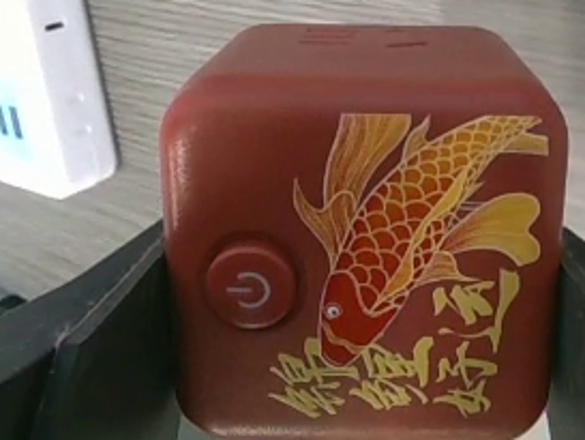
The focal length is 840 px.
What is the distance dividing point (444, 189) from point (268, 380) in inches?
1.45

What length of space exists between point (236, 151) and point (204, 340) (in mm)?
28

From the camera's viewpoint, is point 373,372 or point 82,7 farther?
point 82,7

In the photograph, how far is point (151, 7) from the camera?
0.294m

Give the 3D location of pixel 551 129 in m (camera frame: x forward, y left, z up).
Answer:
(0.106, -0.034, 0.012)

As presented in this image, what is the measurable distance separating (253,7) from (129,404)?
17.3 cm

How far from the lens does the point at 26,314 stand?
0.103 meters

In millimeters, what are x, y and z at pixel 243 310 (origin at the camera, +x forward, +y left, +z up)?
(116, 6, -12)

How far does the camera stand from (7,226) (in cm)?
44.3

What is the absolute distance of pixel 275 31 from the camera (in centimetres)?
14.4

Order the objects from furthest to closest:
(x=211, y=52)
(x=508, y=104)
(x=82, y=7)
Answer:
(x=82, y=7), (x=211, y=52), (x=508, y=104)

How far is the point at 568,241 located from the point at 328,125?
4.8cm

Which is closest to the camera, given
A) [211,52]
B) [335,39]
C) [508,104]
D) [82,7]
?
[508,104]

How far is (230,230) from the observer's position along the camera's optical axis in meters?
0.114

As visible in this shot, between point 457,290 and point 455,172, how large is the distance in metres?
0.017

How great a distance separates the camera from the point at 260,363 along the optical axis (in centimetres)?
12.0

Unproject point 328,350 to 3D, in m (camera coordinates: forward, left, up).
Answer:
(0.118, -0.005, -0.018)

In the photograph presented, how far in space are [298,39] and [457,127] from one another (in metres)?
0.040

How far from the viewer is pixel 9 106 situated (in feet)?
1.079

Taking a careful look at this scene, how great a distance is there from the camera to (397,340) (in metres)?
0.116

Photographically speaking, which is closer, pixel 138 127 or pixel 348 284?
pixel 348 284

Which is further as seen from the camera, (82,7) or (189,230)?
(82,7)

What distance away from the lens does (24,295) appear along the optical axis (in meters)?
0.463
